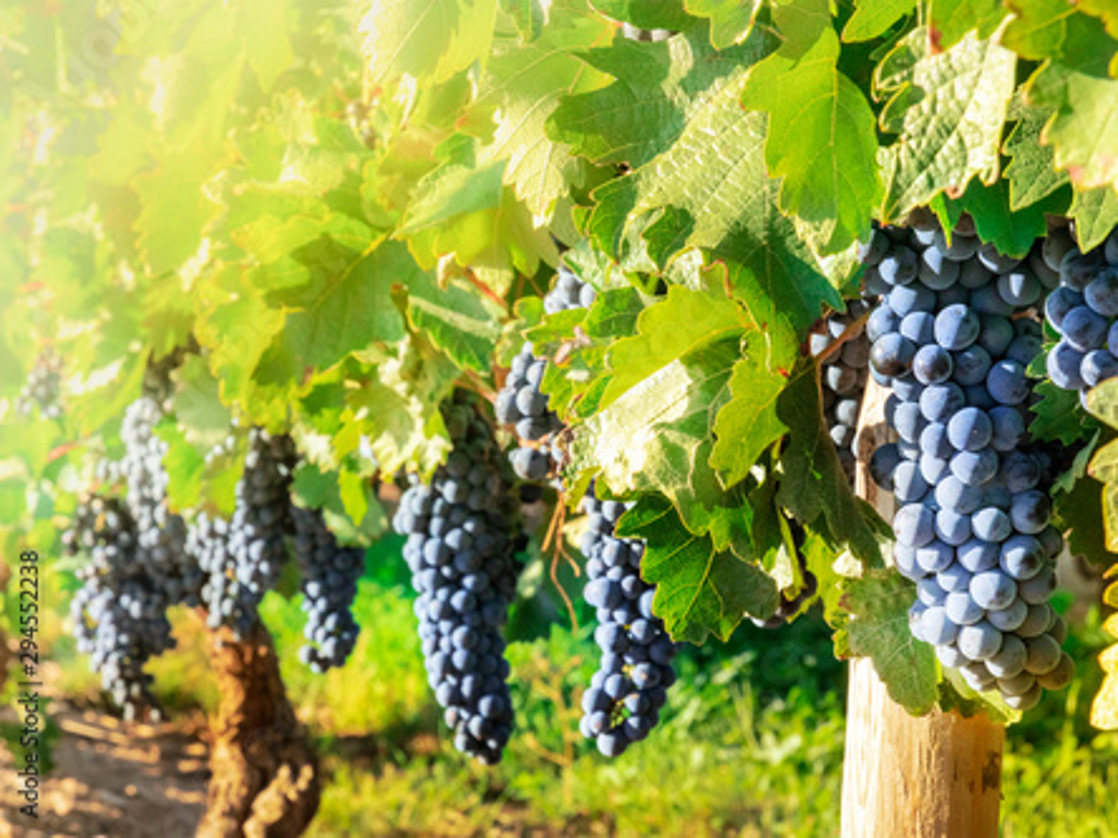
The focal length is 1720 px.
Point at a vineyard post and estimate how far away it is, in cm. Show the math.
Position in the image: (907, 746)
Endpoints: (867, 388), (927, 836)
Span in the image = sqrt((927 - 867)^2 + (836 - 388)^2) = 452 px
Physical span: about 20.6 cm
Depth = focal length * physical span / span in the image = 1720 * 20.6 / 452 = 78.4 cm
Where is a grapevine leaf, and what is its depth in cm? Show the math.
Position in the image: (693, 174)
Endpoints: (623, 252), (769, 41)
Span in the image = sqrt((769 - 623)^2 + (252 - 41)^2) = 257 px
Physical span: about 9.8 cm
Depth = focal length * physical span / span in the image = 1720 * 9.8 / 257 = 65.6 cm
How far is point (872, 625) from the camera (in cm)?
71.0
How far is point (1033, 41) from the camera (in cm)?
54.9
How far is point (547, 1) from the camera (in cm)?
72.8
